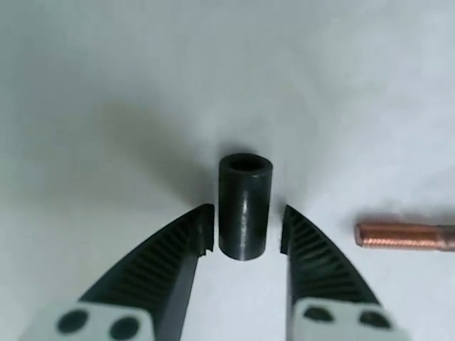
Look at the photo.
**Question:** I'm curious how long the black sleeve at (246, 199) is. Report lengths in cm. Round it. Tell me briefly.
**Answer:** Around 4 centimetres, longest side.

**Question:** open gripper how much for the black sleeve at (246, 199) in cm? Round it. Tell me briefly.
**Answer:** About 2 centimetres, judging by the image.

**Question:** Distance, the black sleeve at (246, 199) to the white table at (106, 86) in cm? Round it. Tell me briefly.
**Answer:** About 6 centimetres apart.

